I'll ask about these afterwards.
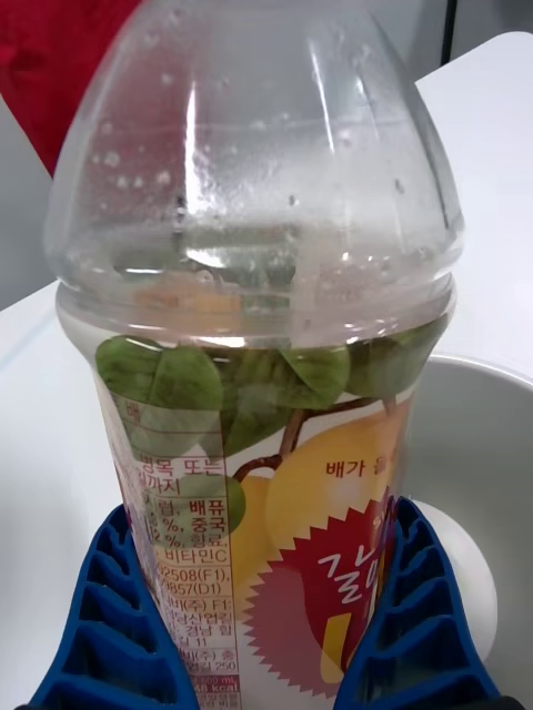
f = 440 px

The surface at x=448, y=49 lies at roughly one hundred fifty-six centimetres from the camera.
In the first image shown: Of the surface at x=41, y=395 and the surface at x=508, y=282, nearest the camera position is the surface at x=508, y=282.
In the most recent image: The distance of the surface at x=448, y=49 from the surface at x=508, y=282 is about one hundred fifty-three centimetres.
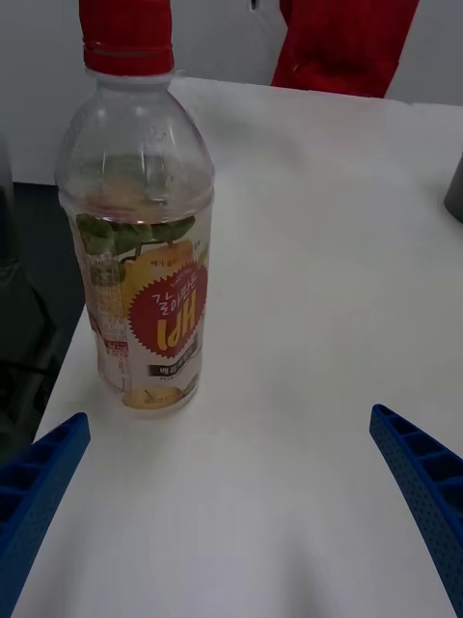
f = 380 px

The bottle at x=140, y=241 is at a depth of fifteen centimetres.
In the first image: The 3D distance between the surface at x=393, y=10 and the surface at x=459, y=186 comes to one hundred twenty-two centimetres.
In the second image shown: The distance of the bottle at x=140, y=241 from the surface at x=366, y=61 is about one hundred thirty-one centimetres.
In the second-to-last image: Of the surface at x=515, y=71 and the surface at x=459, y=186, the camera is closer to the surface at x=459, y=186.
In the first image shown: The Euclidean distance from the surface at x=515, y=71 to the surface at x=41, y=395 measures eighty-eight centimetres.
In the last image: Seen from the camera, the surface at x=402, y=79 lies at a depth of one hundred sixty-two centimetres.
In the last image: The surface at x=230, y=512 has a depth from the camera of twenty centimetres.
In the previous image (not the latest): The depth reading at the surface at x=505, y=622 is thirty-five centimetres.
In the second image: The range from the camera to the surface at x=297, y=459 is twenty-three centimetres.
